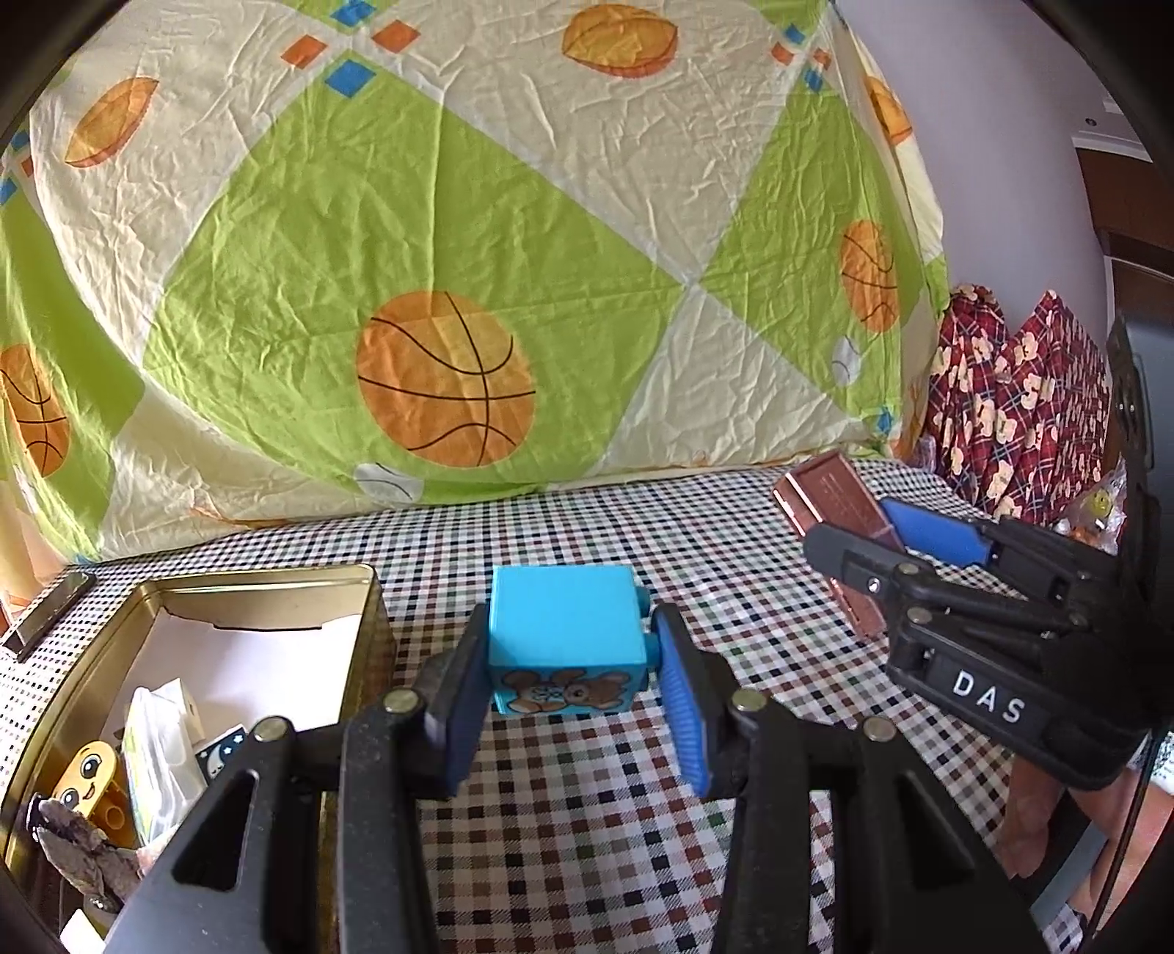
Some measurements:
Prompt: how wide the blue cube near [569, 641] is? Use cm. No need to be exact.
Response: Approx. 4 cm.

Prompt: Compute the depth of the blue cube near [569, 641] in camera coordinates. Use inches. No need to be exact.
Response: Approx. 4 in.

